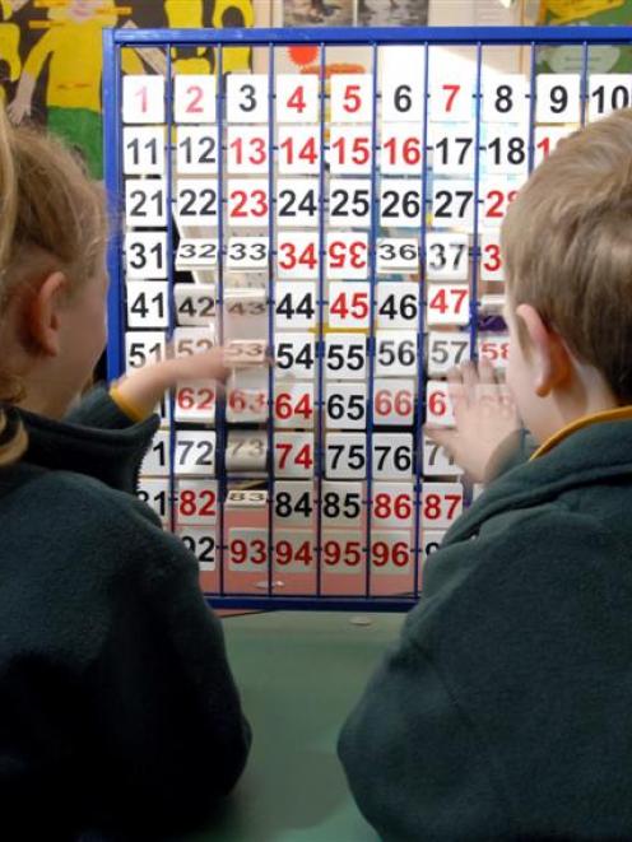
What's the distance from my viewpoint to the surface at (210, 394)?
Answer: 1.39 m.
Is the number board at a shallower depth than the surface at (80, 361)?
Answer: No.
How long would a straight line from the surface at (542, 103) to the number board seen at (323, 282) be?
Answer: 0.26 m.
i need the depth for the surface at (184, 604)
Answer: 0.99 m.
